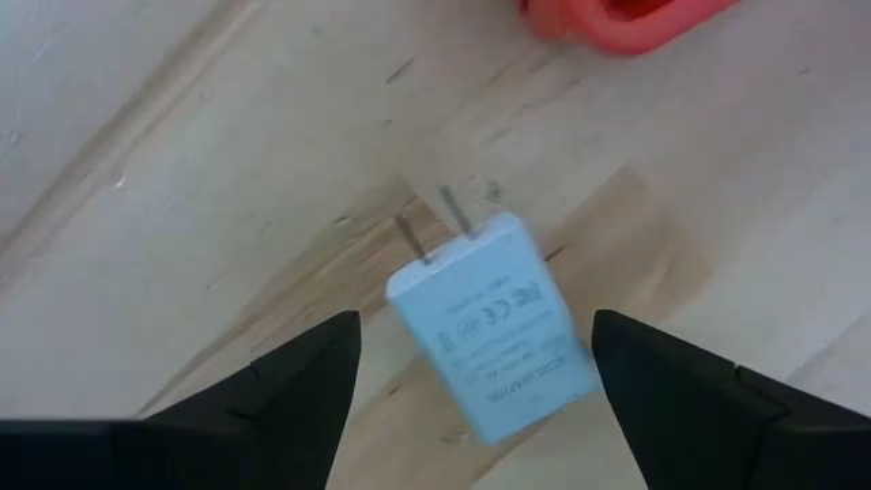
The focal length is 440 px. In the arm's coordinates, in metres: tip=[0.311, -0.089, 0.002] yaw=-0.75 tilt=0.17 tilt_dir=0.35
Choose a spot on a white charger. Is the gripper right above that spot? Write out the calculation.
White charger: at (493, 327)
Where the gripper would land: (480, 325)
Gap right in the picture ≈ 0.003 m
Gap up in the picture ≈ 0.001 m
Picture right, in the arm's axes = (cos(yaw), sin(yaw)) = (cos(-0.75), sin(-0.75)) = (0.732, -0.682)
Picture up, in the arm's axes = (-sin(yaw), cos(yaw)) = (0.682, 0.732)
Move = gap right × picture right + gap up × picture up = 0.003 × (0.732, -0.682) + 0.001 × (0.682, 0.732) = (0.003, -0.001) m
Goal = tip + move = (0.311, -0.089) + (0.003, -0.001) = (0.314, -0.090) m
Distance to move = √(0.003² + (-0.001)²) = 0.003 m
Lined up (within 0.02 m)? 0.003 < 0.02, so yes
